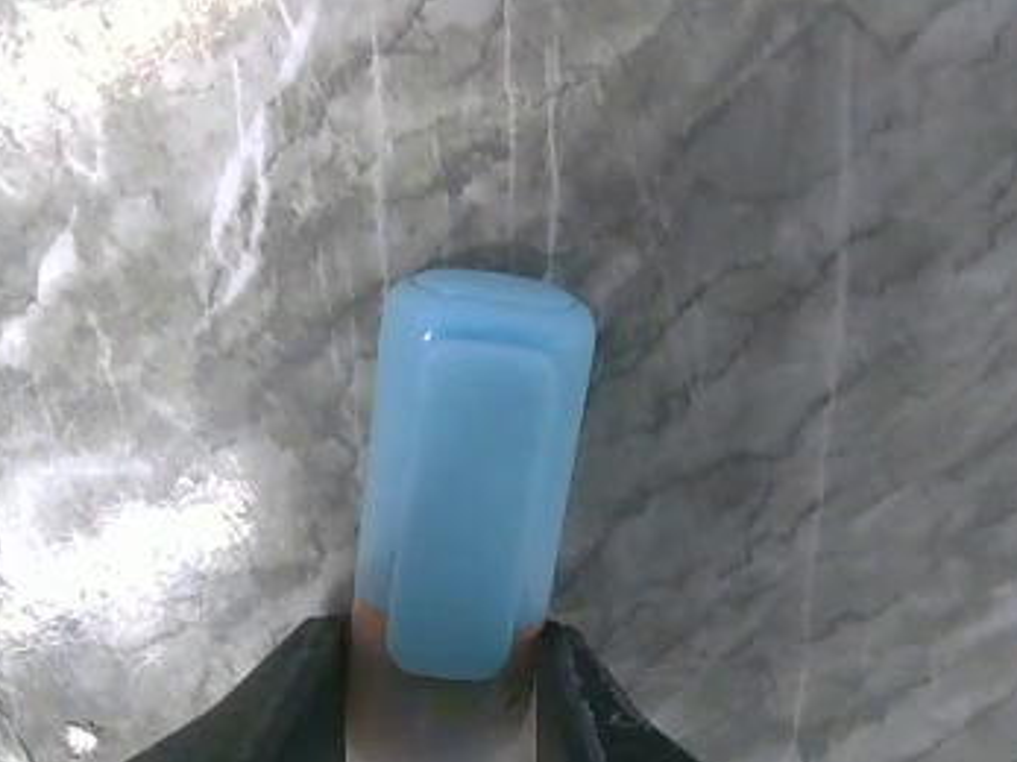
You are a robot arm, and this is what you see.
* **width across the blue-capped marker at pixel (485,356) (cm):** 2.3
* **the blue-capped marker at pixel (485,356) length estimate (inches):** 1.9
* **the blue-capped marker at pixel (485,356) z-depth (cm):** 12.2
